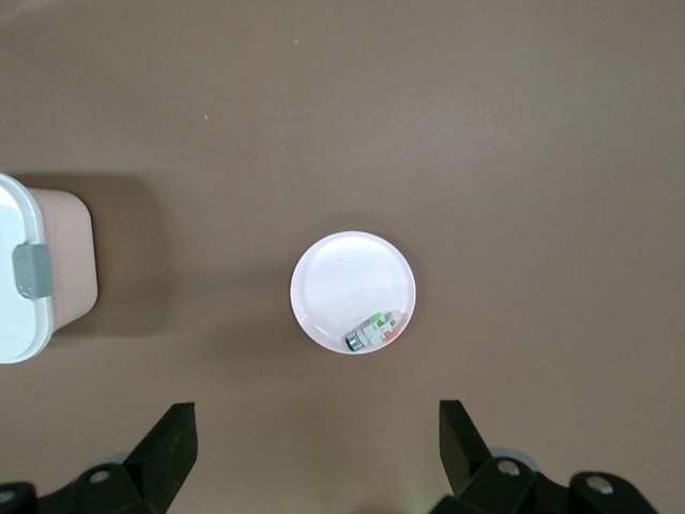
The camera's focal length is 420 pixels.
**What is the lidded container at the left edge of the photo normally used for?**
Storing items

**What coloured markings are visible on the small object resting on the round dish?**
The small object has green and orange-red markings on a whitish surface.

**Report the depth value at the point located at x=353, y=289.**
Approximately 62.6 centimeters.

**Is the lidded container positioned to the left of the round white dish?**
Yes, the lidded container is to the left of the round white dish.

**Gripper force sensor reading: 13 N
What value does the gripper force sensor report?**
The gripper force sensor reports 13 N.

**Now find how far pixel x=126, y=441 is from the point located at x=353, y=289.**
Roughly 46.9 centimeters.

